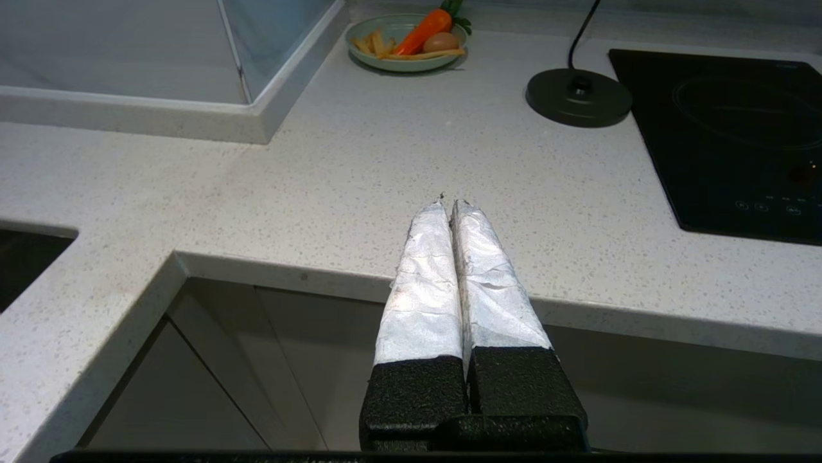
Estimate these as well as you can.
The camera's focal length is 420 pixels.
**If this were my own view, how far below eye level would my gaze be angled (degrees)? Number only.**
46

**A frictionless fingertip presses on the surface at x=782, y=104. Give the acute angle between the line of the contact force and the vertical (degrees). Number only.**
0

